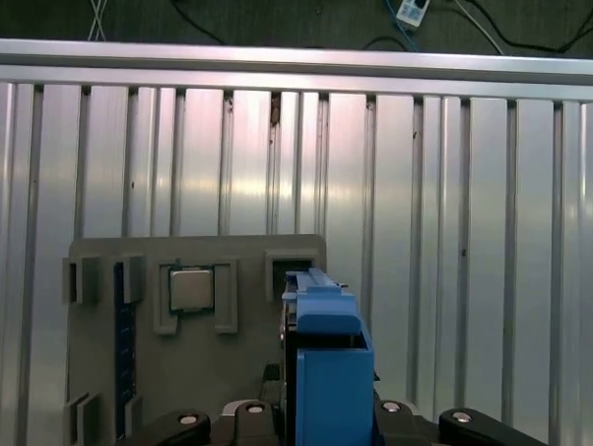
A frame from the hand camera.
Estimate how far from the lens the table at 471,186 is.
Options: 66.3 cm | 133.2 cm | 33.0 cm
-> 33.0 cm
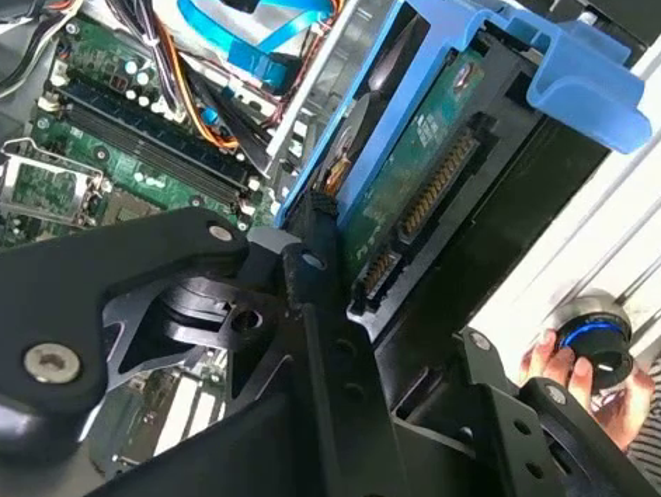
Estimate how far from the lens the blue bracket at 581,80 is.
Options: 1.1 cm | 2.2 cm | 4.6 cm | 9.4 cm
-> 9.4 cm
